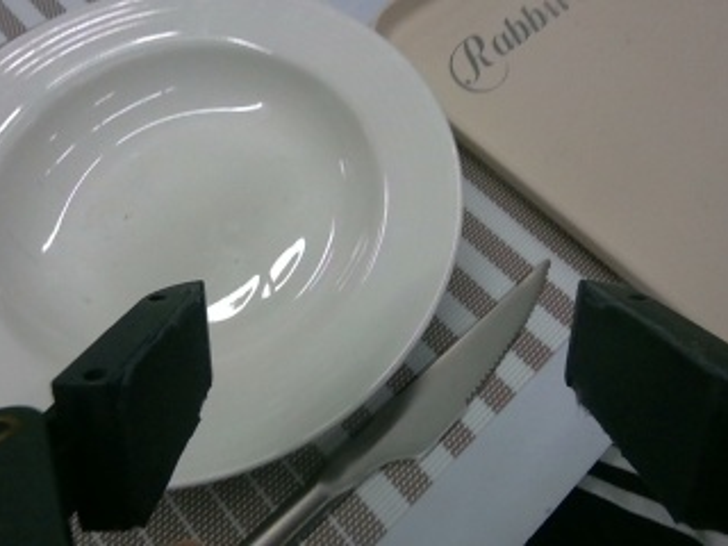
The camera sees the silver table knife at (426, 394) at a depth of 186 millimeters.
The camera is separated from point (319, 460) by 179 millimeters.
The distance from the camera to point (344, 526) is 171 millimeters.
